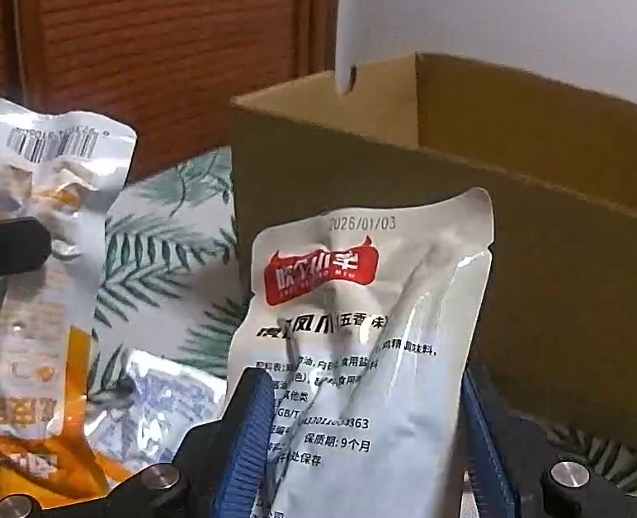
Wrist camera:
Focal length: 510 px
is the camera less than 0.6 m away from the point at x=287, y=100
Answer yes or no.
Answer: yes
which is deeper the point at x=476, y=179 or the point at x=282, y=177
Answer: the point at x=282, y=177
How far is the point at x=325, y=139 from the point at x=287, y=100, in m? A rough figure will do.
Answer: approximately 0.08 m
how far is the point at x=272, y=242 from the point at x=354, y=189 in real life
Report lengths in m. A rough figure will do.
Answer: approximately 0.09 m
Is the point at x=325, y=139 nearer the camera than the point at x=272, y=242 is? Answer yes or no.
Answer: no
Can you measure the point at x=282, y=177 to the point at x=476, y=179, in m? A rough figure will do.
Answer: approximately 0.10 m
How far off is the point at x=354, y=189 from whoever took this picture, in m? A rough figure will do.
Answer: approximately 0.24 m
